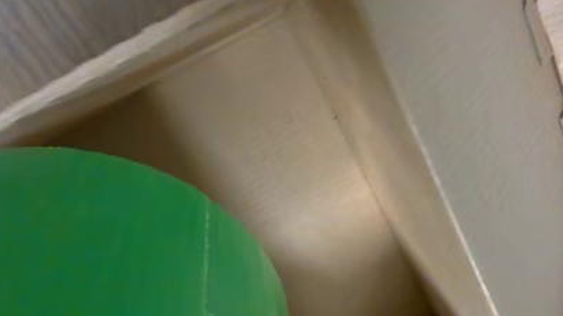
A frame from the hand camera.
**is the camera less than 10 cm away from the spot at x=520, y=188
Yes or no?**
No

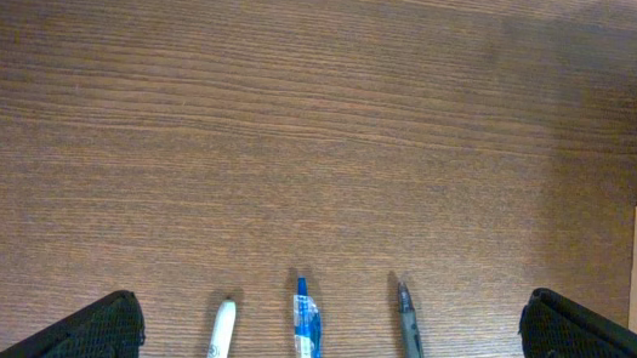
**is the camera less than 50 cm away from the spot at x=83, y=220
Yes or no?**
Yes

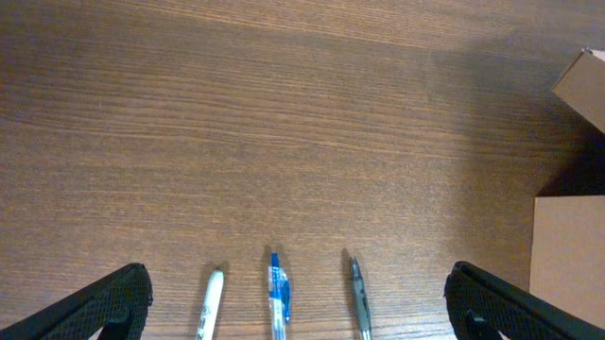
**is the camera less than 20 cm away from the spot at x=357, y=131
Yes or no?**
No

